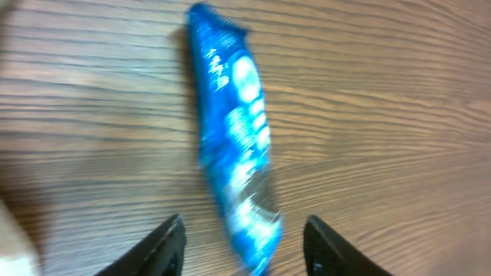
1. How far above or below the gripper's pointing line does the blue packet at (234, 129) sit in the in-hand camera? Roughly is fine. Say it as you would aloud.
up eight millimetres
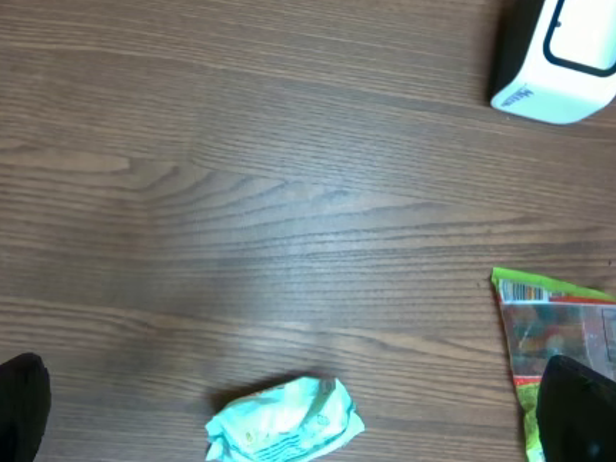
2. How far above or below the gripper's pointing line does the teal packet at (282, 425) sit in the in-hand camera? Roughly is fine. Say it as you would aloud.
down two hundred twenty-one millimetres
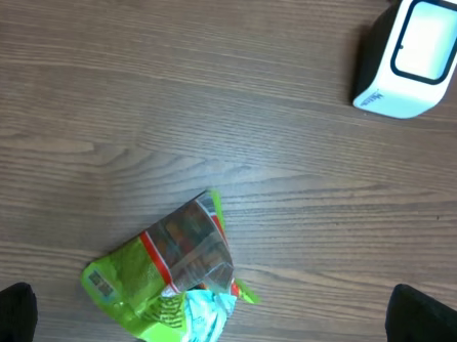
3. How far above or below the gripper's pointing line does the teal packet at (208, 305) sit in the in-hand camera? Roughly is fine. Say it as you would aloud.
down one hundred ninety-seven millimetres
